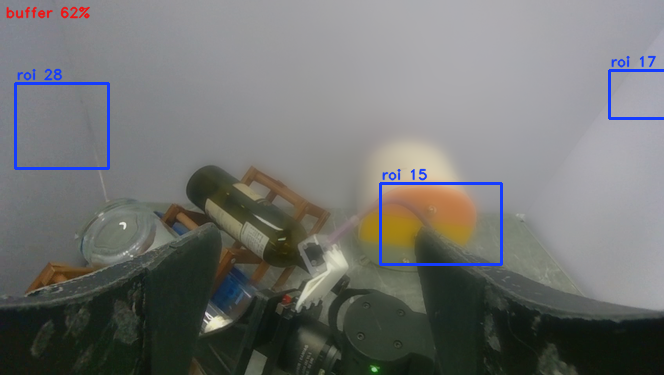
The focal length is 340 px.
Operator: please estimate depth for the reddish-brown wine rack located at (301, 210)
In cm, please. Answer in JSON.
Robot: {"result_cm": 54.3}
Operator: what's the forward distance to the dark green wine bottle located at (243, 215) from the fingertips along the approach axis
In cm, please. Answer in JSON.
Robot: {"result_cm": 19.6}
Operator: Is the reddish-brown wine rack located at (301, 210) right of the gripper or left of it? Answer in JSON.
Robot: {"result": "left"}
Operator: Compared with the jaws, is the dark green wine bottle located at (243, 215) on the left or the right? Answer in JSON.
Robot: {"result": "left"}
